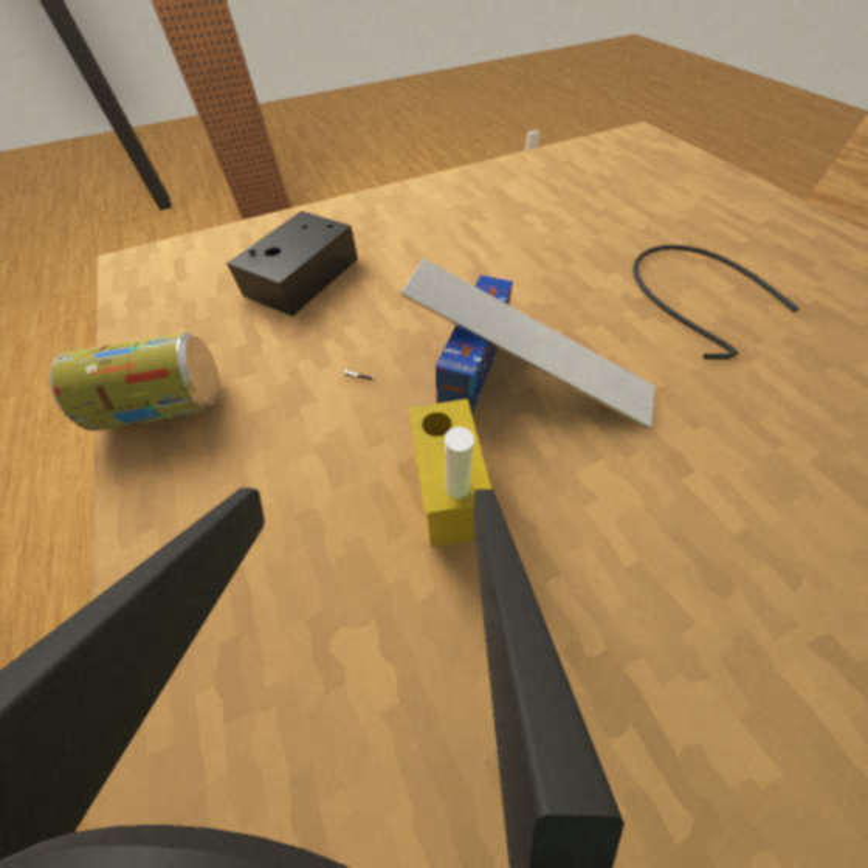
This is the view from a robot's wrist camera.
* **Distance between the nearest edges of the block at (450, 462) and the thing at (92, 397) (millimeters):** 195 mm
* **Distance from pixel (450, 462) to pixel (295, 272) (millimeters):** 341 mm
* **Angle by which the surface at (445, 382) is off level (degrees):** 90°
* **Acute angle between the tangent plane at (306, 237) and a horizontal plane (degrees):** 0°
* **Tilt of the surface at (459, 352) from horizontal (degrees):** 0°
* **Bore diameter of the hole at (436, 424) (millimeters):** 23 mm
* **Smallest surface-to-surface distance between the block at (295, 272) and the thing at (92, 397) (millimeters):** 104 mm
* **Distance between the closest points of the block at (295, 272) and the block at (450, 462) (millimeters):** 244 mm
